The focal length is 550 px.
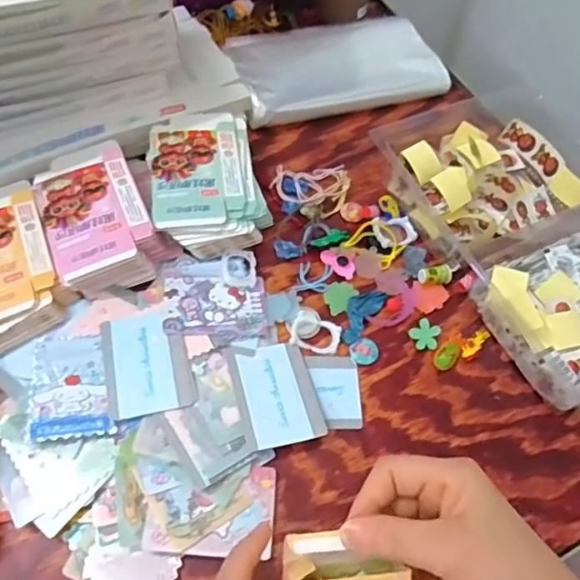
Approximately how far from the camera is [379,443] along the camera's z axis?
43.2 centimetres

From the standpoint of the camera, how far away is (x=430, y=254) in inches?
21.08

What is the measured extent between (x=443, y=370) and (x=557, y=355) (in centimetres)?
9.2

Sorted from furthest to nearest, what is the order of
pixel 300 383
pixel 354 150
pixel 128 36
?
1. pixel 354 150
2. pixel 128 36
3. pixel 300 383

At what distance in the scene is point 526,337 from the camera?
17.50 inches

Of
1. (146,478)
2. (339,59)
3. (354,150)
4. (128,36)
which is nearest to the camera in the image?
(146,478)

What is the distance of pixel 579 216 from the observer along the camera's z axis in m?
0.548

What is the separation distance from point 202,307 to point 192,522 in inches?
6.85

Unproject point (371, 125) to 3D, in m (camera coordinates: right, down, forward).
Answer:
(0.093, -0.189, 0.633)

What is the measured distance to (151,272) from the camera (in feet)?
1.624

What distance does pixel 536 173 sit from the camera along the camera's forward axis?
1.953 ft

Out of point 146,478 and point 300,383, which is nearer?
point 146,478

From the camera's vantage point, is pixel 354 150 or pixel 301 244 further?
pixel 354 150

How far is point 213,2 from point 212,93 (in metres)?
0.201

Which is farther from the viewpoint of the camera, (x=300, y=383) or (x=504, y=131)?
(x=504, y=131)

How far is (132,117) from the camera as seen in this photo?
1.811ft

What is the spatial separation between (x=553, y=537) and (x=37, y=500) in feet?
1.214

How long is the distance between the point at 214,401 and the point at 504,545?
22.9cm

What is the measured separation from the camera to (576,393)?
0.424m

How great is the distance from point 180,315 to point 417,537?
266 mm

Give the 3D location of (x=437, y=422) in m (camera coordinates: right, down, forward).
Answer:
(0.120, 0.108, 0.446)

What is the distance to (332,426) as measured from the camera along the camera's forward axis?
438 mm

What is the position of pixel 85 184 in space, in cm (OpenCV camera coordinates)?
(-18.7, -9.6, 50.3)
